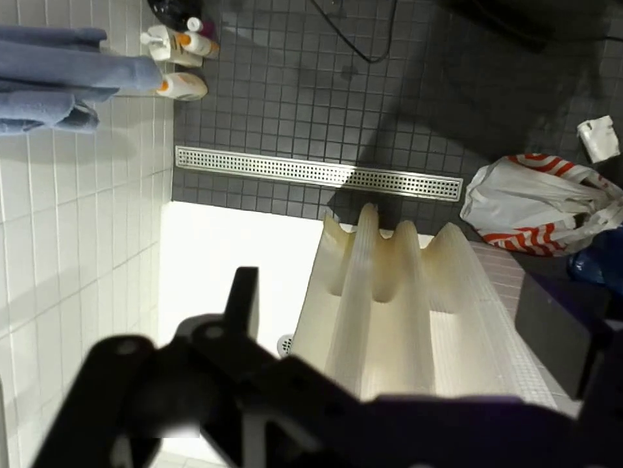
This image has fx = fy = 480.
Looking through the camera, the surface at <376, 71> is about 149.2 cm away.
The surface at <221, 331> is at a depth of 11.2 cm.
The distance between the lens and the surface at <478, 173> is 149.3 cm.
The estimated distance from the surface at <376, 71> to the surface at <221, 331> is 149.5 cm.
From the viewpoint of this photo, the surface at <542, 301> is 14.5 cm away.
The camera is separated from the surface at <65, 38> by 91.5 cm.
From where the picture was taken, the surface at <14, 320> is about 96.9 cm away.
